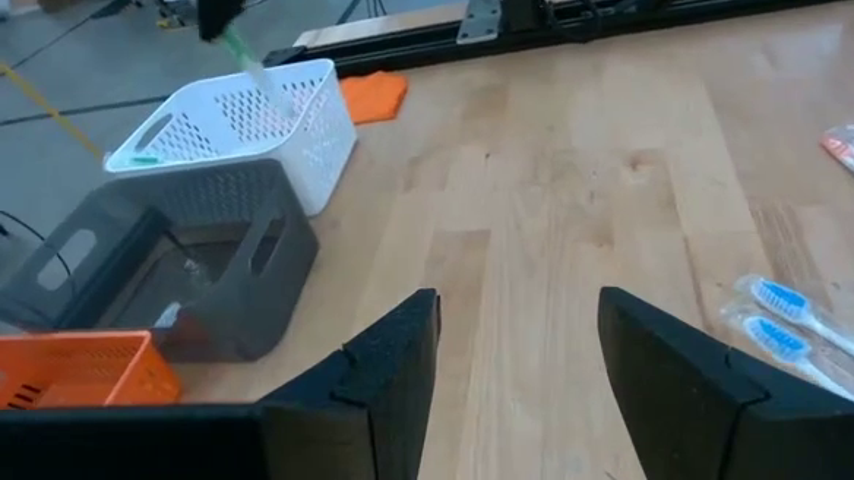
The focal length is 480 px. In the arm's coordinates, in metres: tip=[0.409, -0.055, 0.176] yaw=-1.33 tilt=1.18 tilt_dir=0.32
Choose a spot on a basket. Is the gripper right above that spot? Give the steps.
Basket: at (85, 369)
Going straight down, the gripper lands: below the image
Offset right in the image: about -0.332 m
Offset up in the image: about 0.110 m
Image right, in the arm's axes = (cos(yaw), sin(yaw)) = (cos(-1.33), sin(-1.33)) = (0.238, -0.971)
Image up, in the arm's axes = (-sin(yaw), cos(yaw)) = (0.971, 0.238)
Move = offset right * image right + offset up * image up = -0.332 * (0.238, -0.971) + 0.110 * (0.971, 0.238) = (0.028, 0.349) m
Target = tip + move = (0.409, -0.055) + (0.028, 0.349) = (0.437, 0.294) m
Length of the move = sqrt(0.028^2 + 0.349^2) = 0.350 m
Lined up (within 0.02 m)? 0.350 >= 0.02, so no
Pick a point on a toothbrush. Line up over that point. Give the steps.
Toothbrush: at (778, 297)
Going straight down, the gripper lands: below the image
Offset right in the image: about 0.140 m
Offset up in the image: about 0.106 m
Image right, in the arm's axes = (cos(yaw), sin(yaw)) = (cos(-1.33), sin(-1.33)) = (0.238, -0.971)
Image up, in the arm's axes = (-sin(yaw), cos(yaw)) = (0.971, 0.238)
Move = offset right * image right + offset up * image up = 0.140 * (0.238, -0.971) + 0.106 * (0.971, 0.238) = (0.136, -0.111) m
Target = tip + move = (0.409, -0.055) + (0.136, -0.111) = (0.545, -0.166) m
Length of the move = sqrt(0.136^2 + (-0.111)^2) = 0.176 m
Already lined up (within 0.02 m)? 0.176 >= 0.02, so no
